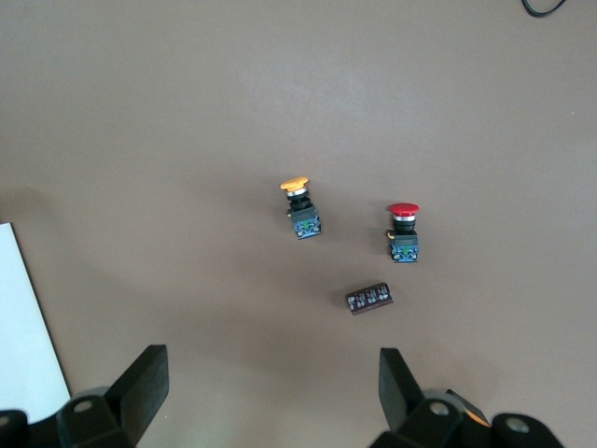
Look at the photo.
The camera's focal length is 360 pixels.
Q1. Which gripper-frame move puts the fingers right at the red-capped button?
A1. 152 mm to the right, 43 mm up, 329 mm forward

